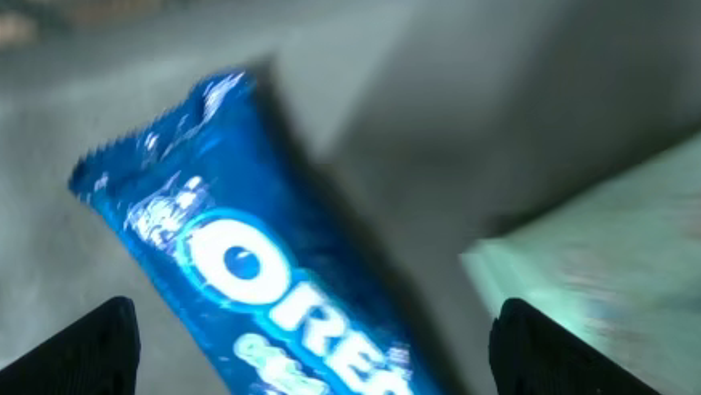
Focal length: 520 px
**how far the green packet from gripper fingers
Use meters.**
0.127

